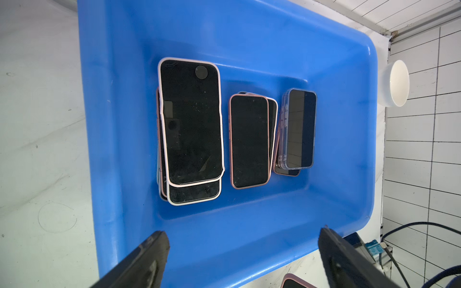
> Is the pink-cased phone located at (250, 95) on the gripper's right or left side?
Right.
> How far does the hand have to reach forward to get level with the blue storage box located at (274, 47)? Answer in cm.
21.5 cm.
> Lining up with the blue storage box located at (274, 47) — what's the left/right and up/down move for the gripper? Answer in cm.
5.7 cm right; 10.0 cm up.
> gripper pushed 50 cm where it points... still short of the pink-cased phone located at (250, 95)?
No.
